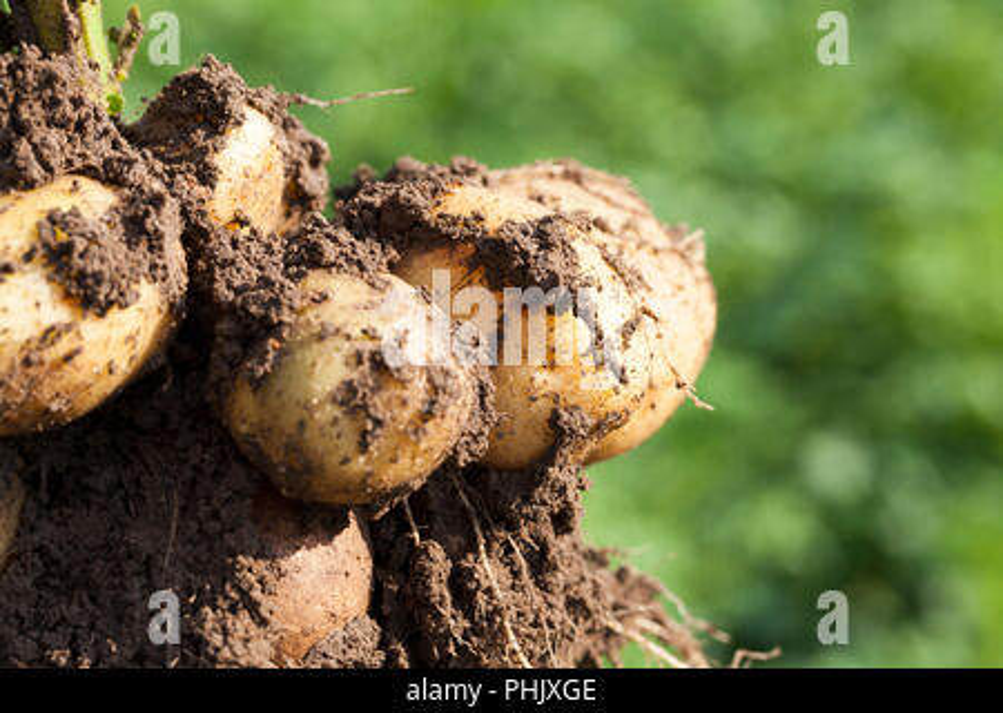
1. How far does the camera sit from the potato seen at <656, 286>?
Approximately 39.6 centimeters.
